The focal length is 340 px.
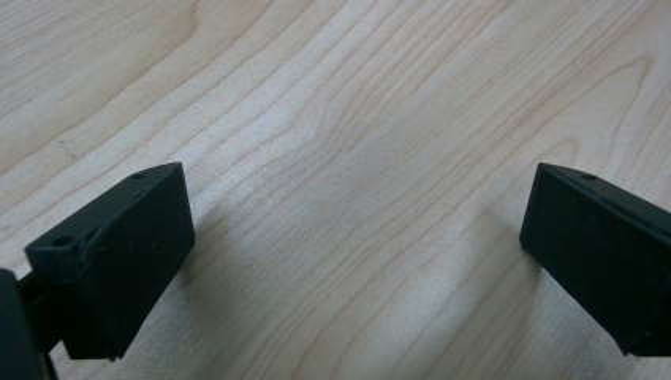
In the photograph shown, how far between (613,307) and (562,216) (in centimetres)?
2.0

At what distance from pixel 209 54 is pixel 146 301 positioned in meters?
0.087

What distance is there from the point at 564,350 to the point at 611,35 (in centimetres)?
11.4

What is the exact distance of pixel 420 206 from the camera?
0.333ft

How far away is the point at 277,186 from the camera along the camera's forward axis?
4.06 inches

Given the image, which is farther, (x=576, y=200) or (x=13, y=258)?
(x=13, y=258)

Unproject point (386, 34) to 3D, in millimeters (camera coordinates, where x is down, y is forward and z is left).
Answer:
(-57, 124, -19)

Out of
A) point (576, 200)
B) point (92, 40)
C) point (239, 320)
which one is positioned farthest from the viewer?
point (92, 40)

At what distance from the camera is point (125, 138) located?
0.355 ft

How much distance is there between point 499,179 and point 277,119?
7.2 cm

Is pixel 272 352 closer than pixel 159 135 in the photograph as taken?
Yes

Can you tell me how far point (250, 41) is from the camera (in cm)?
12.2

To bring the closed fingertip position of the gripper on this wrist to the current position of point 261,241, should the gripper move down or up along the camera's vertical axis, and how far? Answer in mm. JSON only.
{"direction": "down", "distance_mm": 19}

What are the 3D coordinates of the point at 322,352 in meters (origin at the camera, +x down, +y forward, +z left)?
(0.042, 0.088, 0.004)

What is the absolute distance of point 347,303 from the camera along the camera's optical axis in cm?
9.2

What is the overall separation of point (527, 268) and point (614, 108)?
66 millimetres

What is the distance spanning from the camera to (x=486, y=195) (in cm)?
10.3

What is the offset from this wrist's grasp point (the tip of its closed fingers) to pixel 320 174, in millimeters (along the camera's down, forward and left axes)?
(0, -3, 9)

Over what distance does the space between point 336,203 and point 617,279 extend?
6.6 cm

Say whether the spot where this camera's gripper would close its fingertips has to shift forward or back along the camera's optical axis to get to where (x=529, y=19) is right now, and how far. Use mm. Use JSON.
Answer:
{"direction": "forward", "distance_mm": 20}

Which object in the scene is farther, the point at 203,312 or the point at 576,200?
the point at 203,312

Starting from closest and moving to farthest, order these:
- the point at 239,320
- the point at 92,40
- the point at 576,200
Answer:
the point at 576,200
the point at 239,320
the point at 92,40

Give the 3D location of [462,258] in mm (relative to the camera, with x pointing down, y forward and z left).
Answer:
(19, 96, -36)

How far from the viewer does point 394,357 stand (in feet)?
0.287

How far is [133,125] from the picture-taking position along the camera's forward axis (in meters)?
0.110

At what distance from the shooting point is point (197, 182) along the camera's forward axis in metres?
0.103

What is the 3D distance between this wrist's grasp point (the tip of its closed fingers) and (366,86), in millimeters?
32
